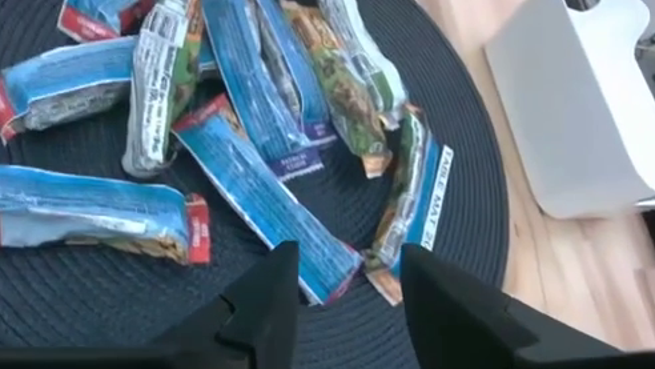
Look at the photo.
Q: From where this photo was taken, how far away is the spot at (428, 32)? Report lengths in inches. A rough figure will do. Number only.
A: 15
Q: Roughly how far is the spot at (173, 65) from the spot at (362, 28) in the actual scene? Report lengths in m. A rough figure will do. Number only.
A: 0.15
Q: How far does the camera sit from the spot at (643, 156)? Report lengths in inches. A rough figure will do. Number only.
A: 16
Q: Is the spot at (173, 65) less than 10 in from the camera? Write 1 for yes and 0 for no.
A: 1
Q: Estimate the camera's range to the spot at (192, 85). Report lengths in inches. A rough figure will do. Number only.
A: 9
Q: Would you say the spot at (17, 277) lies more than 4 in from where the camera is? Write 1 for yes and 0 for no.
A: 1
